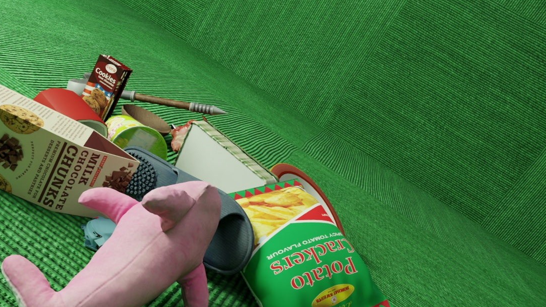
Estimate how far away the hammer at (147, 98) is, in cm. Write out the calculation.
Edge pixels: (79, 79), (215, 114)
Real span across the view ≈ 29.6 cm
Span in pixels = √((215 - 79)² + (114 - 79)²) = 140 px
Focal length ≈ 460 px
Distance from the camera = focal length · real span / span in pixels = 460 · 29.6 / 140 = 97.3 cm
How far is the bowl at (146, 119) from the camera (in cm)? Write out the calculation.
Edge pixels: (122, 105), (170, 130)
Real span across the view ≈ 11.7 cm
Span in pixels = √((170 - 122)² + (130 - 105)²) = 54 px
Distance from the camera = focal length · real span / span in pixels = 460 · 11.7 / 54 = 99.7 cm
